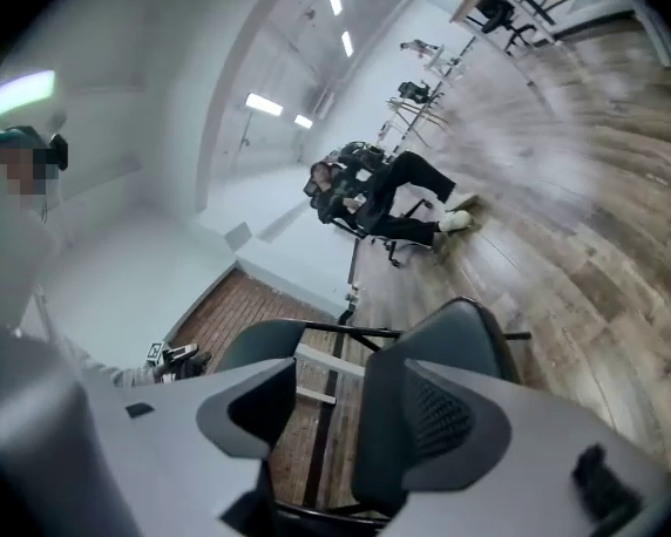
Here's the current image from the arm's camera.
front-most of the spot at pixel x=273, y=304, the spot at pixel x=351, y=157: The spot at pixel x=351, y=157
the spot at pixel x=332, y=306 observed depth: 2.0 meters
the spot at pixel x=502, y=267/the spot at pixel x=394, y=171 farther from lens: The spot at pixel x=394, y=171
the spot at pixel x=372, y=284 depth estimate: 1.9 meters
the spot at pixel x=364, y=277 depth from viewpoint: 2.3 meters
